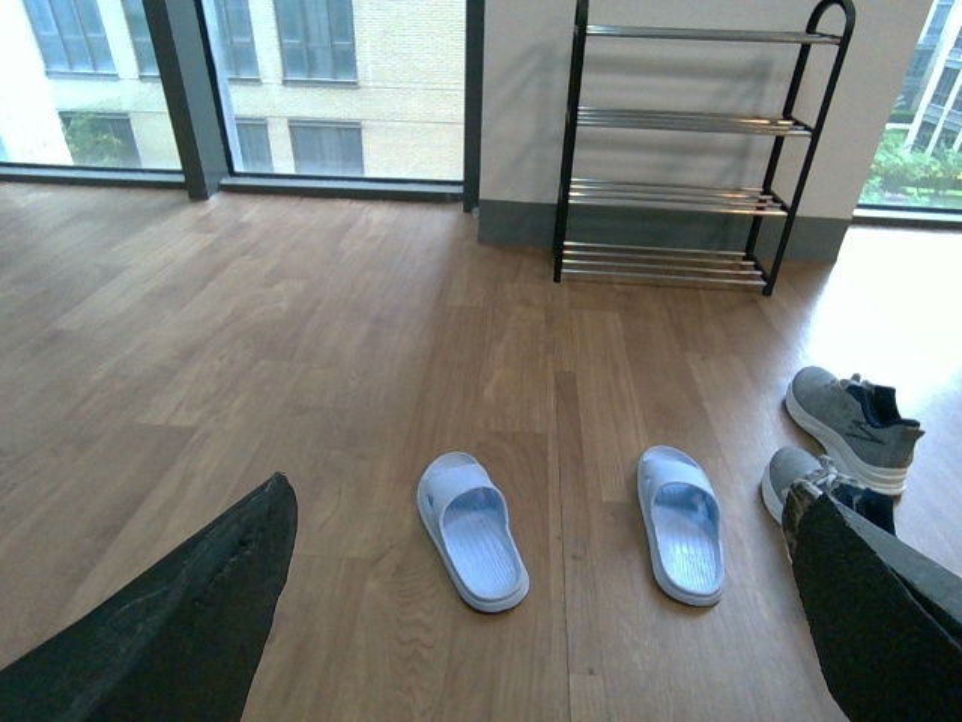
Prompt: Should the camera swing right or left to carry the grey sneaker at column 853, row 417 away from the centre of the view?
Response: Left.

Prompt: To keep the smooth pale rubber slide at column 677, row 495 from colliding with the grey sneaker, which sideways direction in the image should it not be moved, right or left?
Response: Right.

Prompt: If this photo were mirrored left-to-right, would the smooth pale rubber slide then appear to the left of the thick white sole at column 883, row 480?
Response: No.

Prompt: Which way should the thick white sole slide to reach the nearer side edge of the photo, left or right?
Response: Right.

